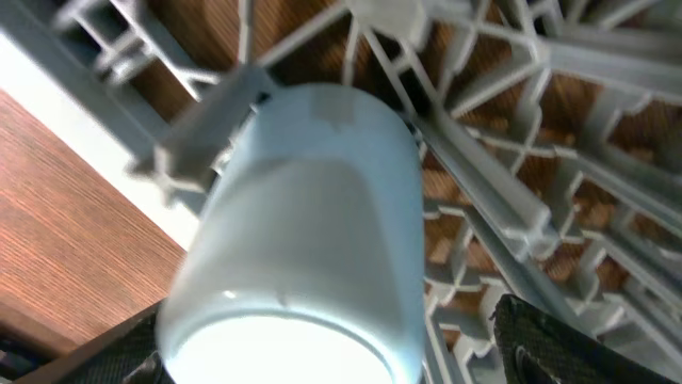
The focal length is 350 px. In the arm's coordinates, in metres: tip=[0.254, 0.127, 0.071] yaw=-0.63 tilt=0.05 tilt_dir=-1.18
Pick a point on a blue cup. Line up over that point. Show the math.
Blue cup: pixel (309, 235)
Where the gripper would land: (333, 193)
Offset right in the image ≈ -0.007 m
Offset up in the image ≈ 0.031 m, after correcting for the viewing angle (in raw pixels, the point is below the landing spot)
Image right, in the arm's axes = (cos(yaw), sin(yaw)) = (cos(-0.63), sin(-0.63)) = (0.808, -0.589)
Image up, in the arm's axes = (-sin(yaw), cos(yaw)) = (0.589, 0.808)
Move = offset right * image right + offset up * image up = -0.007 * (0.808, -0.589) + 0.031 * (0.589, 0.808) = (0.013, 0.029) m
Target = tip + move = (0.254, 0.127) + (0.013, 0.029) = (0.267, 0.156) m
Length of the move = sqrt(0.013^2 + 0.029^2) = 0.032 m
Lined up before the move (within 0.02 m)? 0.032 >= 0.02, so no
